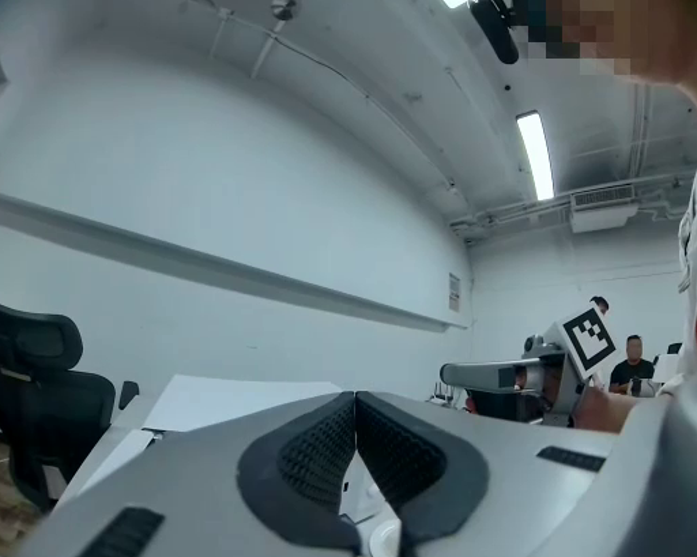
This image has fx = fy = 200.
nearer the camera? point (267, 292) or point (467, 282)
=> point (267, 292)
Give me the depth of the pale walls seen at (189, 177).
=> 99.5 centimetres
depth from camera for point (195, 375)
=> 99.4 centimetres
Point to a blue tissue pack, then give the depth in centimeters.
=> I don't see a blue tissue pack.
